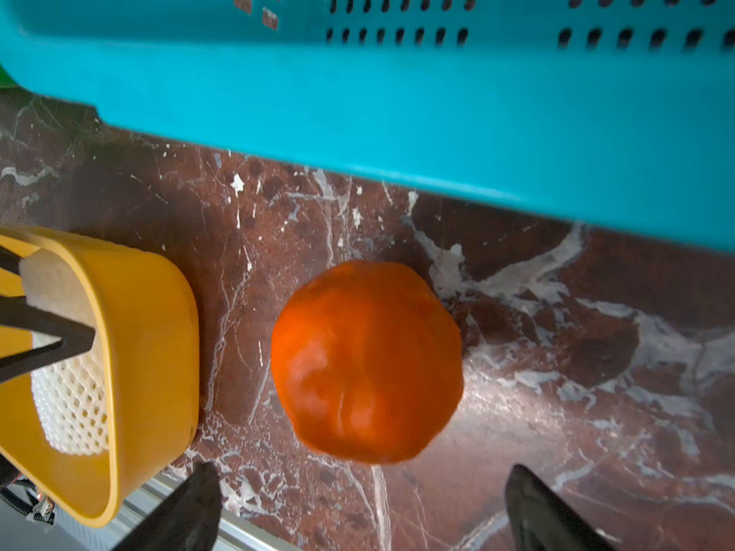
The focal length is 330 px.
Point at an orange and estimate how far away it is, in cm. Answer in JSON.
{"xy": [366, 361], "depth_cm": 9.9}
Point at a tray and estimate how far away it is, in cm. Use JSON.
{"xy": [147, 351], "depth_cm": 18.2}
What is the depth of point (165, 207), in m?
0.225
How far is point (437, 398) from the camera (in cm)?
10.8
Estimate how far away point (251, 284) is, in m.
0.201
